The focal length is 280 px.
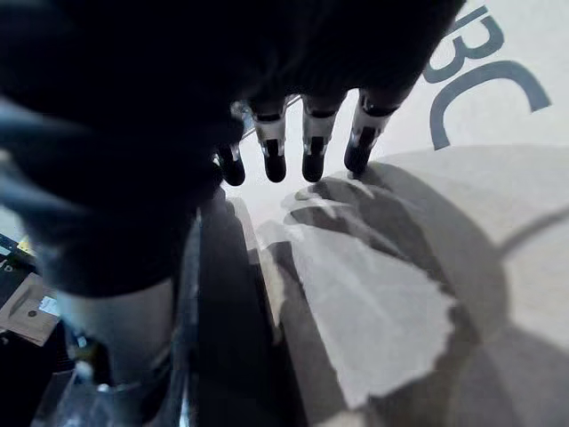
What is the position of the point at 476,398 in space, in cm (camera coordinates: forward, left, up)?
(8.3, -6.2, -5.1)

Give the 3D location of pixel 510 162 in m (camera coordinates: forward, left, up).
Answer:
(0.115, -0.099, 0.027)

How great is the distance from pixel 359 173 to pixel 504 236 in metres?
0.074

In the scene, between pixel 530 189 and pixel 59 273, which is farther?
pixel 530 189

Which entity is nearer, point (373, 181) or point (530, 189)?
point (530, 189)

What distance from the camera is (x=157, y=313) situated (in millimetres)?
75

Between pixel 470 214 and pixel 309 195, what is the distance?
0.086m

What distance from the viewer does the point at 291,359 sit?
130 millimetres

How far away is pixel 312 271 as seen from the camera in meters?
0.146

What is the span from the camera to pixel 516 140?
11.9 cm

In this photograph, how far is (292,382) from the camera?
124mm

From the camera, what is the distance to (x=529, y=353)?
81 millimetres

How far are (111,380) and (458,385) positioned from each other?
0.341 ft

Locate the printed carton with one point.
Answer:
(498, 177)

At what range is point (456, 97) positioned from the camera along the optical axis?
15.1 cm

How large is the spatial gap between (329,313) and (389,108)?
0.298 feet

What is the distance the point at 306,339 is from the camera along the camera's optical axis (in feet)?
0.428

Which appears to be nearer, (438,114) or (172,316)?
(172,316)
